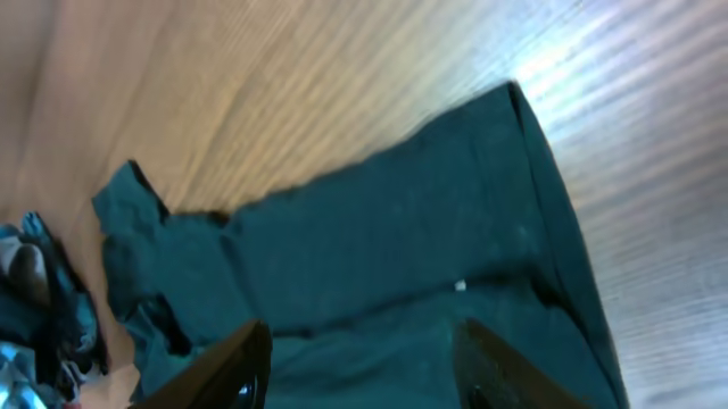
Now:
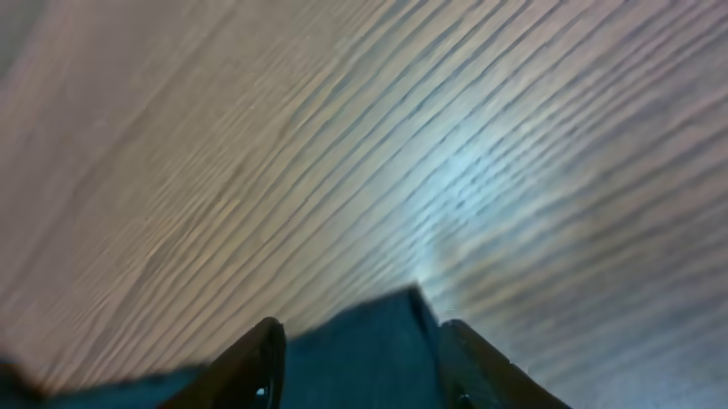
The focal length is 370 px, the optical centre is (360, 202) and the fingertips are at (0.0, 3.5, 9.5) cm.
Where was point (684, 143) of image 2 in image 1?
out of view
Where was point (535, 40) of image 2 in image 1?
out of view
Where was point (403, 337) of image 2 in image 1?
[499, 133]
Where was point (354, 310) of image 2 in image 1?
[445, 116]
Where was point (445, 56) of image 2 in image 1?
out of view
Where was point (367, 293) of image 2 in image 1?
[461, 97]
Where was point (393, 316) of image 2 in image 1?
[488, 114]
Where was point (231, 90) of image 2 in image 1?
out of view
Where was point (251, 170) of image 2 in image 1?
out of view
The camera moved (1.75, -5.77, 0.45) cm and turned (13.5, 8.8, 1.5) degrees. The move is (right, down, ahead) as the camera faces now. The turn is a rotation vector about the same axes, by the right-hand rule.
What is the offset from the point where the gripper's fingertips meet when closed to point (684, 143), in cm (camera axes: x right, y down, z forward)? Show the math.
In image 1: out of view, so can't triangulate
Depth ≈ 14.6 cm
Right of the camera = (x - centre x) · depth / focal length = (684 - 360) · 14.6 / 370 = 12.8 cm
Down from the camera = (y - centre y) · depth / focal length = (143 - 202) · 14.6 / 370 = -2.3 cm
From the fingertips = (right, down, depth) - fingertips = (12.8, -2.3, 14.6) - (0.0, 3.5, 9.5) = (12.8, -5.8, 5.1) cm
Between the fingers? no
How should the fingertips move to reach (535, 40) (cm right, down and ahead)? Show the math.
In image 1: out of view, so can't triangulate
Depth ≈ 16.7 cm
Right of the camera = (x - centre x) · depth / focal length = (535 - 360) · 16.7 / 370 = 7.9 cm
Down from the camera = (y - centre y) · depth / focal length = (40 - 202) · 16.7 / 370 = -7.3 cm
From the fingertips = (right, down, depth) - fingertips = (7.9, -7.3, 16.7) - (0.0, 3.5, 9.5) = (7.9, -10.8, 7.2) cm
Between the fingers? no
